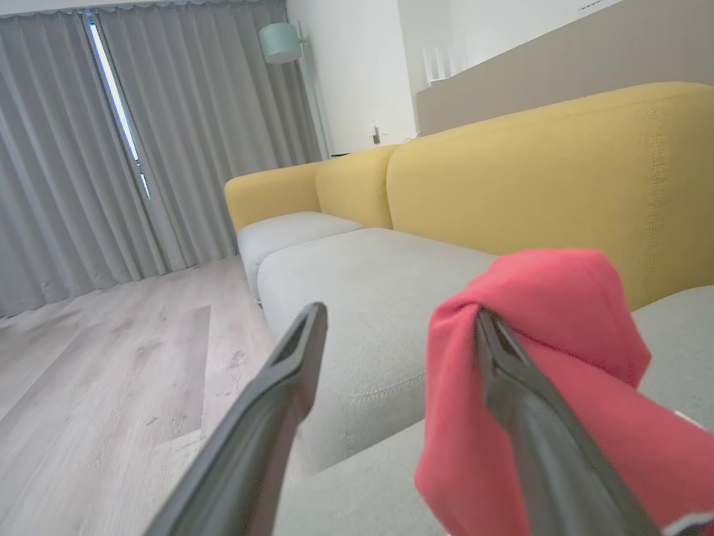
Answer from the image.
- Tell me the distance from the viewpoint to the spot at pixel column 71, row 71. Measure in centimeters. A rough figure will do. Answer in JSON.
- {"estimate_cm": 279}
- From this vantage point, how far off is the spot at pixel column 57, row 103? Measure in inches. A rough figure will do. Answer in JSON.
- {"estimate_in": 111}
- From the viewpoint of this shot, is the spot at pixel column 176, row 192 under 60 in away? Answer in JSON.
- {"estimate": false}
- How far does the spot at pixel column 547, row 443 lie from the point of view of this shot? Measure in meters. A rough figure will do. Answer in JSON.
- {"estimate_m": 0.06}
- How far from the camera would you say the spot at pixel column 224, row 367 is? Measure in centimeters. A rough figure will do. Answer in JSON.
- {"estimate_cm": 136}
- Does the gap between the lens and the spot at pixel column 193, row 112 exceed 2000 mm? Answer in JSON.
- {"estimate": true}
